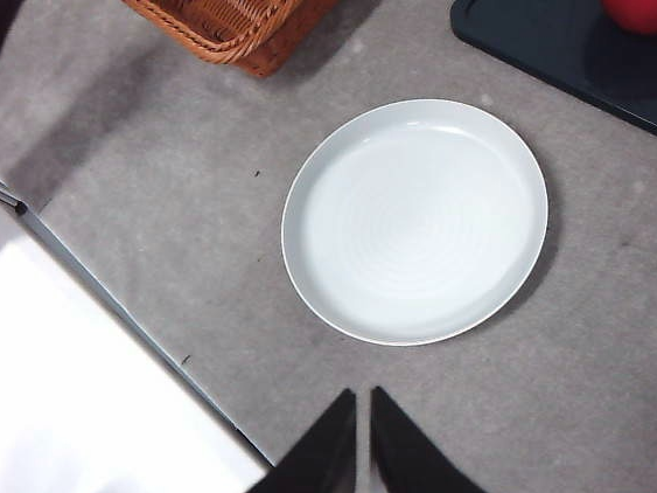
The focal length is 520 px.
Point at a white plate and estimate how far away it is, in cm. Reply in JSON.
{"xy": [417, 209], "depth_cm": 37.7}
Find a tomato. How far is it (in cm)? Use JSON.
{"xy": [650, 20], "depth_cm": 34.2}
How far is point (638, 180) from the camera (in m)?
0.344
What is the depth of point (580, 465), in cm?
30.1
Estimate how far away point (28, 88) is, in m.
0.545
